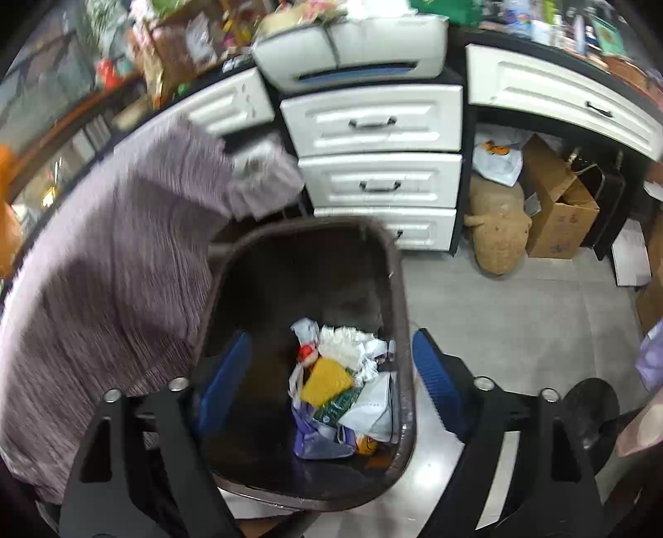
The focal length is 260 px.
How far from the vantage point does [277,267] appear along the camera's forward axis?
0.352m

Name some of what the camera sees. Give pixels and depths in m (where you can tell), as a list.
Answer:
- crumpled white paper (352,348): 0.433 m
- burlap sack (497,240): 0.648 m
- peel (6,232)
- dark brown bin (400,290): 0.220 m

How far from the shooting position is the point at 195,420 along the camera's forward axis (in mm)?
62

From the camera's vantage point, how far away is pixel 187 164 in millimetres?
256

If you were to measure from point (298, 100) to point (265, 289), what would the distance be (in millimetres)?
456

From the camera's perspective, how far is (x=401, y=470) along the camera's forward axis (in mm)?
129

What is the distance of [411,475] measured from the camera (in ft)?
1.520

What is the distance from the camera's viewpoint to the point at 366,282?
1.171ft

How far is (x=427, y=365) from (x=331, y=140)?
0.615 metres

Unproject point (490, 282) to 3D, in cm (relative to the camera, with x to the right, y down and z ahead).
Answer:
(53.7, 4.8, 75.1)

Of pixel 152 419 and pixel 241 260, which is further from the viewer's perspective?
pixel 241 260

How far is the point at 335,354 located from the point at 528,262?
2.644 ft

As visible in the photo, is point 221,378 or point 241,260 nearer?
point 221,378

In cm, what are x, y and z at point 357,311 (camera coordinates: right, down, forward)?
(4.2, 7.5, 43.1)

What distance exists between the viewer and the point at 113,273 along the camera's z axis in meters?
0.154

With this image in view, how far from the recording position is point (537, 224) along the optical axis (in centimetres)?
67.0

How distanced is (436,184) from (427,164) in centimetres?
6.8

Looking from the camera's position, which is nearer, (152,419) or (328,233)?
(152,419)
